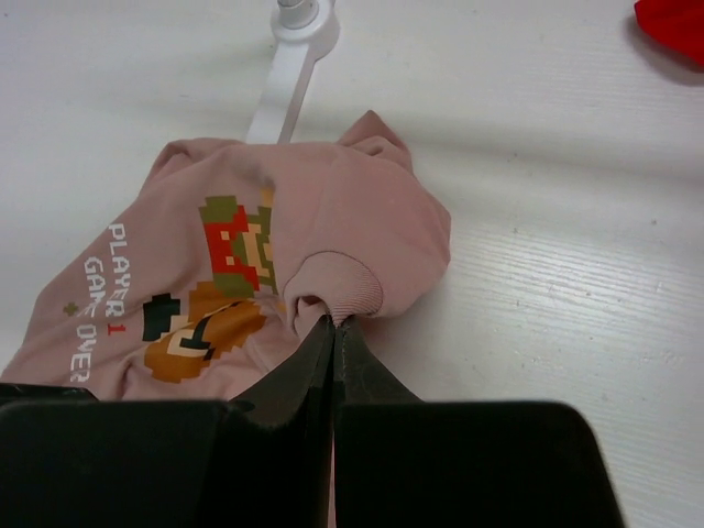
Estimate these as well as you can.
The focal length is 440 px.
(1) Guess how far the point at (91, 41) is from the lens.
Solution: 49.1 cm
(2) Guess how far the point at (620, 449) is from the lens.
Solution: 25.8 cm
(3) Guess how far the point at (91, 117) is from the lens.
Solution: 45.8 cm
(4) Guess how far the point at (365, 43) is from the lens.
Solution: 38.6 cm
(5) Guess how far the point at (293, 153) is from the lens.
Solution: 27.0 cm
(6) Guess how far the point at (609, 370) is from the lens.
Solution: 27.0 cm
